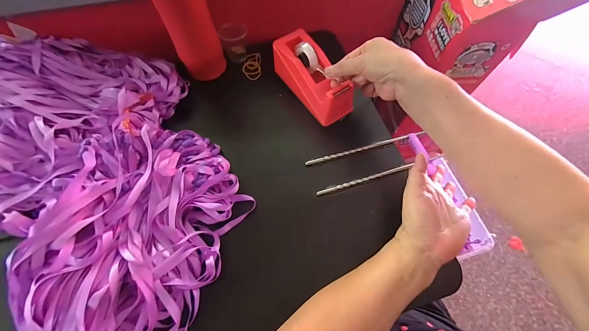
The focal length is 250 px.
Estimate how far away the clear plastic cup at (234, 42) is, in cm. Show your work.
Edge pixels: (233, 22), (233, 62)
Real size ≈ 7.4 cm
Size in the image = 62 - 22 = 40 px
Distance = focal length × real size / size in the image = 250 × 7.4 / 40 = 46.2 cm
